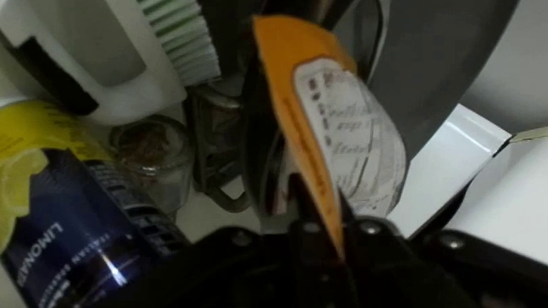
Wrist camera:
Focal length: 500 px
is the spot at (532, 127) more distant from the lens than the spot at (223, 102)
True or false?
true
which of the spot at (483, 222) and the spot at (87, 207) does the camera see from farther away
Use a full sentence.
Of the spot at (483, 222) and the spot at (87, 207), the one farther from the camera is the spot at (483, 222).
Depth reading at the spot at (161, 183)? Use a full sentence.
The camera is separated from the spot at (161, 183) by 23.4 cm.
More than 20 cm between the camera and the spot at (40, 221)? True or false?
false
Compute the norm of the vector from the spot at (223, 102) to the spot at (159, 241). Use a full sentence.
Going straight from the spot at (223, 102) to the spot at (159, 241) covers 12.0 cm.
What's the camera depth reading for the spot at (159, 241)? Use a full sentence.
The spot at (159, 241) has a depth from the camera of 15.5 cm.
